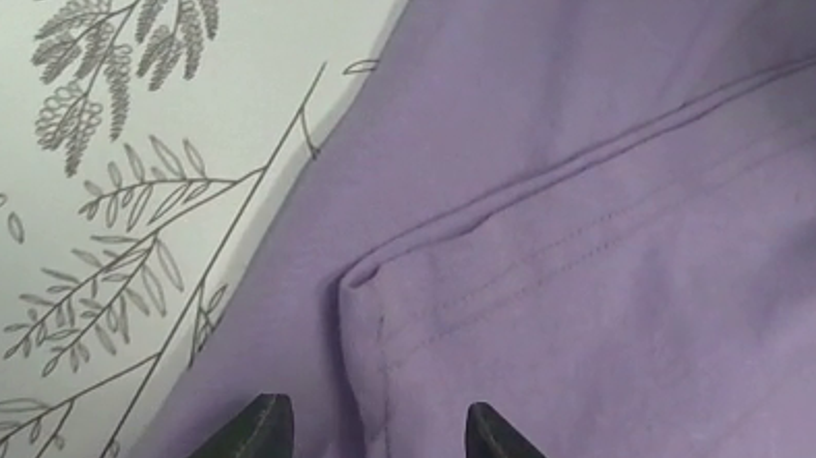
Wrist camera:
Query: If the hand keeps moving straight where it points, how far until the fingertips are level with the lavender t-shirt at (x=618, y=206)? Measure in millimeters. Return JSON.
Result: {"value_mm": 68}
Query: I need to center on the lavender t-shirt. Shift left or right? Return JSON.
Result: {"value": "right"}
